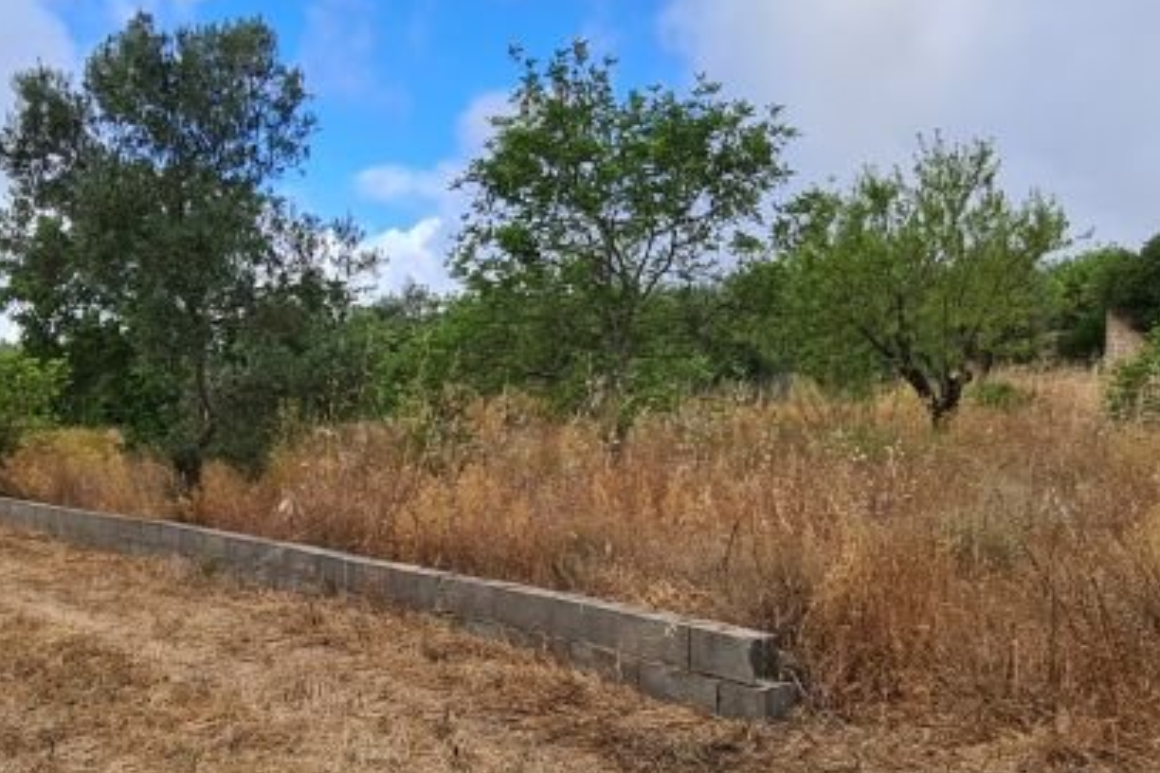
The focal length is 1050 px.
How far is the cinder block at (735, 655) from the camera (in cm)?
355.9
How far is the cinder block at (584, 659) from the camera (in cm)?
412.1
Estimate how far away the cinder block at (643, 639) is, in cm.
386.3
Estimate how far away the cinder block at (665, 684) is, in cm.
374.6
